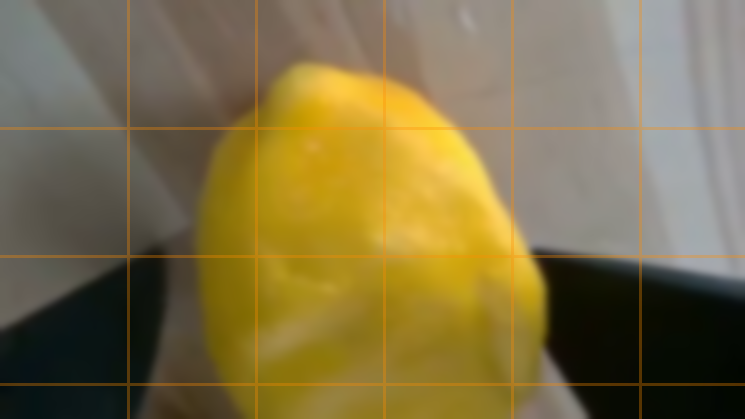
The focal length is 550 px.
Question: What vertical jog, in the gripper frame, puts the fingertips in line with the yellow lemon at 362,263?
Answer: 0.8 inches up

